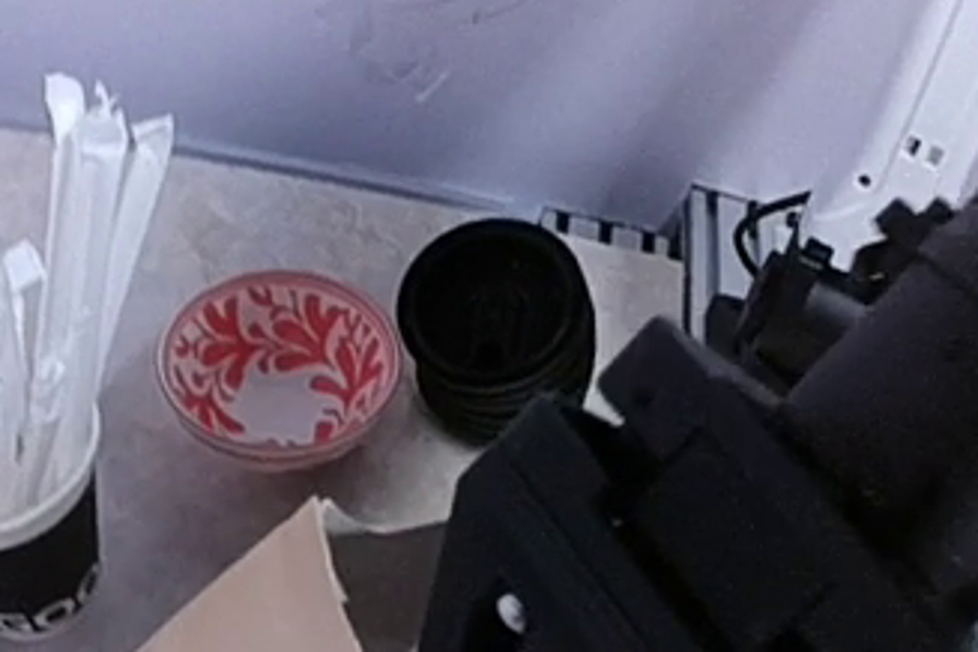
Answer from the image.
- Camera stays still; the red patterned bowl near (282,363) moves. Right or left to be horizontally centred?
a: left b: right
- b
- Is the red patterned bowl near (282,363) less wide than 0.05m?
a: No b: Yes
- a
